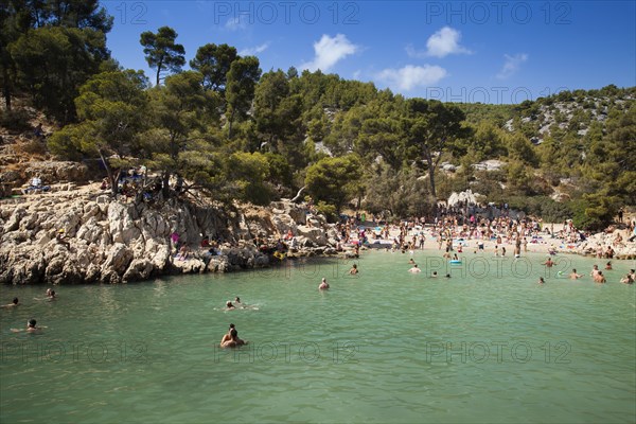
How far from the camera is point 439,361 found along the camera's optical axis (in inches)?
507

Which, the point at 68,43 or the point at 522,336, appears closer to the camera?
the point at 522,336

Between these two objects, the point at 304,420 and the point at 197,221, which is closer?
the point at 304,420

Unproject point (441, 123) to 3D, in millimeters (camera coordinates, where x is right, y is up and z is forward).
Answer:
(16284, 11672, 59219)

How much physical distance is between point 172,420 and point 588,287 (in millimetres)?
22986

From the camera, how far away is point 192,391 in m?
10.7

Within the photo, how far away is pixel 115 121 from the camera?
2634cm

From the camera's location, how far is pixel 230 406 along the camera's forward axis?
32.8 feet

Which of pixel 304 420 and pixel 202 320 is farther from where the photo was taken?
pixel 202 320

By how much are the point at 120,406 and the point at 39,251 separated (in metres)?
16.6

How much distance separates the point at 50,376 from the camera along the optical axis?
37.8 ft

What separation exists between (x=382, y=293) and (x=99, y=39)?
3864 cm

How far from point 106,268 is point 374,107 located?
62515 mm

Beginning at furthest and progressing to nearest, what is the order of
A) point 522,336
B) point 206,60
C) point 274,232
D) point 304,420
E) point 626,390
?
point 206,60, point 274,232, point 522,336, point 626,390, point 304,420

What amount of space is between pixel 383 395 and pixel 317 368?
2286 millimetres

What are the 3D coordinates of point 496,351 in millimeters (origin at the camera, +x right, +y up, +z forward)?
(5549, -4331, 13953)

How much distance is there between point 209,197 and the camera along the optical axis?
31.4m

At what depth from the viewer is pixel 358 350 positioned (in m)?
13.9

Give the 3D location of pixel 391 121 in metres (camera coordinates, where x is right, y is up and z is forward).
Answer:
(10.15, 12.49, 61.88)

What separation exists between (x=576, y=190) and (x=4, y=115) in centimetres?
6491

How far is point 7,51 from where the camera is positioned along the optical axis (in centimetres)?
3762

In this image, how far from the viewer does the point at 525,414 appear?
32.1ft

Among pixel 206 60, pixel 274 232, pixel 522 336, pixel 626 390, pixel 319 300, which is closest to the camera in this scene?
pixel 626 390
